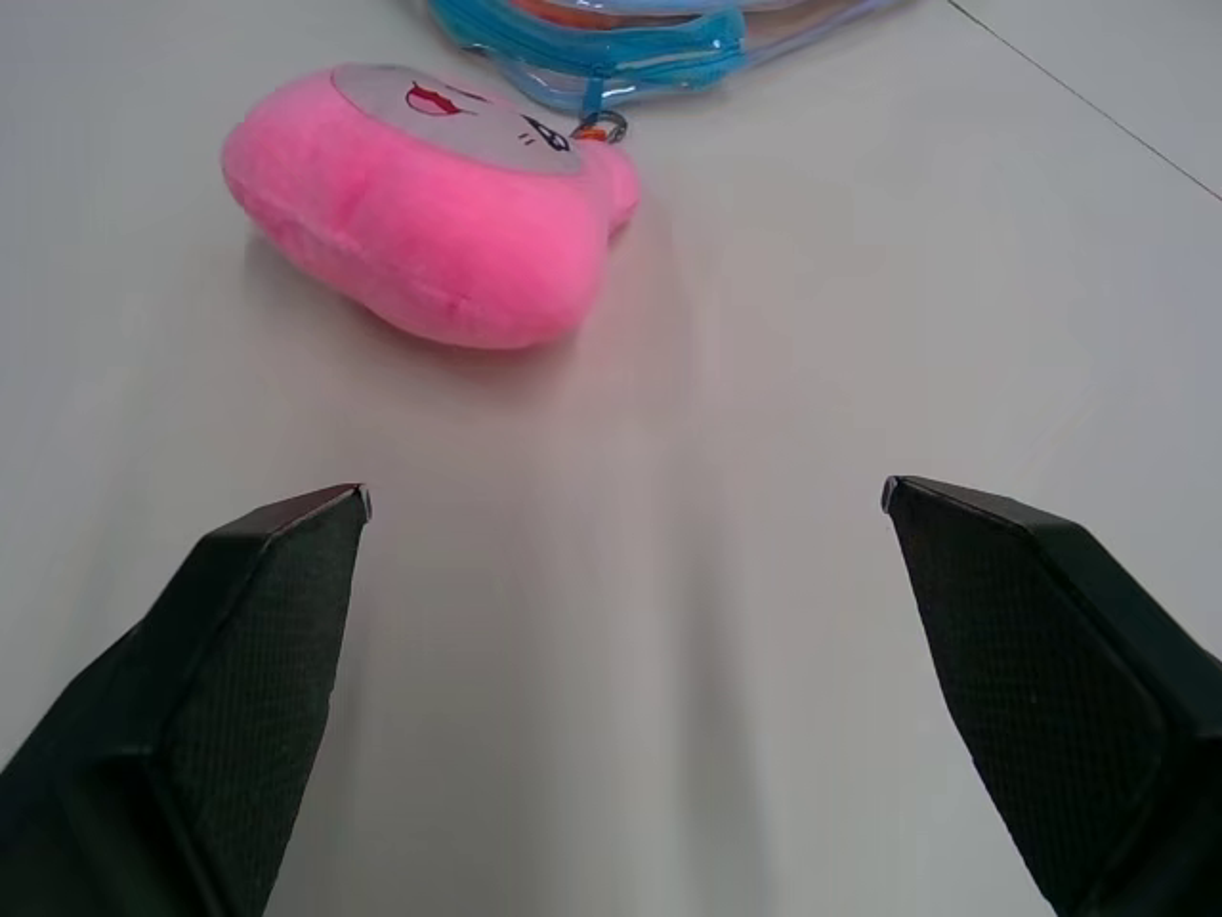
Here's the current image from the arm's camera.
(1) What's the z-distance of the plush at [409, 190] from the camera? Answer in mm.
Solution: 162 mm
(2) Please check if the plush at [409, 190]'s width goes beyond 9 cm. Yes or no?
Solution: No
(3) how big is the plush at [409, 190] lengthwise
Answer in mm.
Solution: 90 mm
